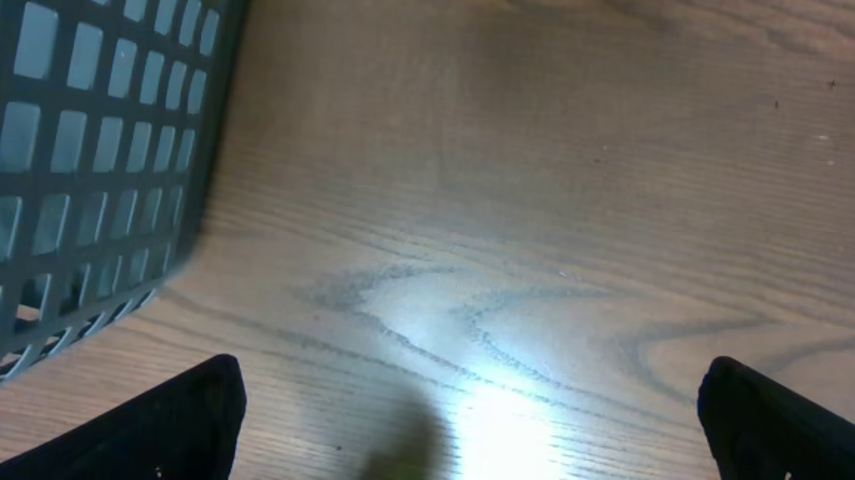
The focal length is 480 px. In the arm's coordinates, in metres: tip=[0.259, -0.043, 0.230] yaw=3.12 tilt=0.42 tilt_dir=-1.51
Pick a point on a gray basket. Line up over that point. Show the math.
Gray basket: pixel (117, 16)
Spot straight below the gripper: (477, 250)
Error right in the picture ~ -0.160 m
Error up in the picture ~ 0.115 m
Picture right, in the arm's axes = (cos(yaw), sin(yaw)) = (cos(3.12), sin(3.12)) = (-1.000, 0.022)
Picture up, in the arm's axes = (-sin(yaw), cos(yaw)) = (-0.022, -1.000)
Move = error right * picture right + error up * picture up = -0.160 * (-1.000, 0.022) + 0.115 * (-0.022, -1.000) = (0.157, -0.119) m
New position = tip + move = (0.259, -0.043) + (0.157, -0.119) = (0.416, -0.162) m
Length of the move = sqrt(0.157**2 + (-0.119)**2) = 0.197 m
Lined up to begin with (within 0.02 m)? 0.197 >= 0.02, so no
